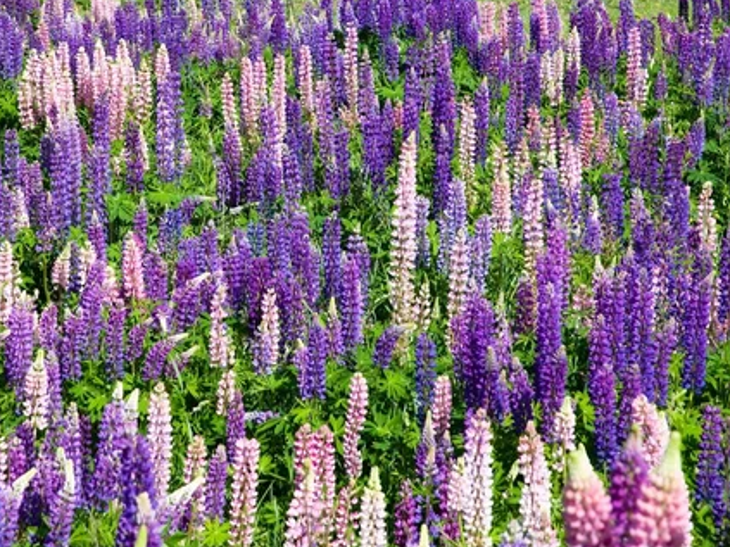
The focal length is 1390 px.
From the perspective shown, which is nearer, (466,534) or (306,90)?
(466,534)

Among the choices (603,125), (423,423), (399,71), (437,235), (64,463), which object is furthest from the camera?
(399,71)

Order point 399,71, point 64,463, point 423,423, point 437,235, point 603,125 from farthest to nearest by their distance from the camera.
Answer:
point 399,71 > point 603,125 > point 437,235 > point 423,423 > point 64,463

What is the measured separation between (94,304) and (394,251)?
1825 millimetres

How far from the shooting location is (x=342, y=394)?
253 inches

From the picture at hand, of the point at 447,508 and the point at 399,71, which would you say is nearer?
the point at 447,508

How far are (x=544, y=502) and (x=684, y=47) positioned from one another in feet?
25.5

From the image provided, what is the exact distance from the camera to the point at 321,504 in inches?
192

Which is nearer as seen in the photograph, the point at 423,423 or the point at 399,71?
the point at 423,423

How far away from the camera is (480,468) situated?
521 cm

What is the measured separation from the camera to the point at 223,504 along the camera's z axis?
552cm

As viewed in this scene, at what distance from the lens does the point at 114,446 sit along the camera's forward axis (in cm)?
513

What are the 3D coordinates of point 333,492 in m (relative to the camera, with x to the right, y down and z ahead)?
(-0.12, 0.86, 5.41)

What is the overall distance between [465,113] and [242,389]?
3437 mm

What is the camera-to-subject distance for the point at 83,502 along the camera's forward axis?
5363 mm

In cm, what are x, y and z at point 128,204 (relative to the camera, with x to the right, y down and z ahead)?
(-153, -45, 889)

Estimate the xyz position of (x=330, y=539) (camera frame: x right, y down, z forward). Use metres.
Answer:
(-0.13, 1.03, 5.37)

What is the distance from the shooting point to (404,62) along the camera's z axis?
11959 mm

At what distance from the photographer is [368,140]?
30.3ft

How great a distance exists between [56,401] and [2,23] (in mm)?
6118

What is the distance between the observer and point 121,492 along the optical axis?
484 cm

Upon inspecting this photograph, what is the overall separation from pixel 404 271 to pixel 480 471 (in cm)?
245

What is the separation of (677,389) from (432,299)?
66.9 inches
